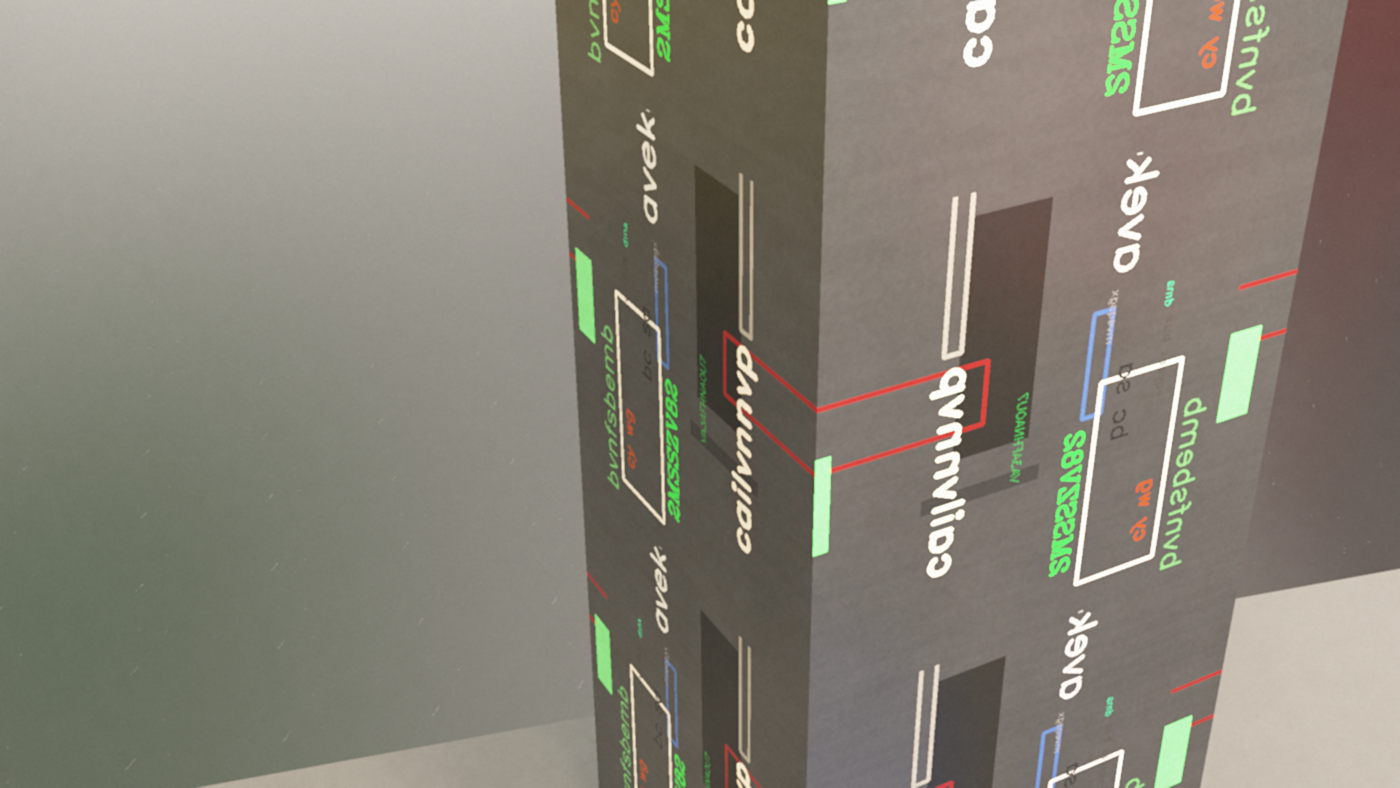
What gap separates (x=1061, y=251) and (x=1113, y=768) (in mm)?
92

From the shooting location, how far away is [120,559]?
194.5 centimetres

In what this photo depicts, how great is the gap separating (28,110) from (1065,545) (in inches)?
133.56

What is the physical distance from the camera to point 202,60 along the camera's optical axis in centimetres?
352.0

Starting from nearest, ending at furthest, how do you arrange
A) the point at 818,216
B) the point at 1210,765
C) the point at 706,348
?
the point at 818,216
the point at 706,348
the point at 1210,765

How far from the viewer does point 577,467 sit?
2109 millimetres

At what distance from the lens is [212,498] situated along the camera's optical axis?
6.745 feet

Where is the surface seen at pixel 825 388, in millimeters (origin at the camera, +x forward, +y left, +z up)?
(185, -14, 1)

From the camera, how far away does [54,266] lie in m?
2.64

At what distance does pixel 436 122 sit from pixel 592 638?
3.00 meters

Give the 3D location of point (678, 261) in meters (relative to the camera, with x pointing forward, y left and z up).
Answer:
(0.210, 0.003, 0.017)

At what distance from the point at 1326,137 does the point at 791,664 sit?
3120 mm

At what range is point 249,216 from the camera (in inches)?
110.46

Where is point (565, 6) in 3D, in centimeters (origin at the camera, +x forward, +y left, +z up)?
(22.2, 1.8, 5.2)

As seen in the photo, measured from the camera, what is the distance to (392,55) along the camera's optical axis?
11.597 ft

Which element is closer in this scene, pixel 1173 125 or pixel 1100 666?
pixel 1173 125

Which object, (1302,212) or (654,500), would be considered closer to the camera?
(1302,212)

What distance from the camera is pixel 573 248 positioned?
241 mm

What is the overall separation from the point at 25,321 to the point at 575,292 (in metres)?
2.44

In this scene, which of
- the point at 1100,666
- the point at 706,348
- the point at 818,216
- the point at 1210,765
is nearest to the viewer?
the point at 818,216

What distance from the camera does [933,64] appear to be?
17.3cm

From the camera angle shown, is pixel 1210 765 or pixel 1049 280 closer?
pixel 1049 280

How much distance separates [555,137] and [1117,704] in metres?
2.94
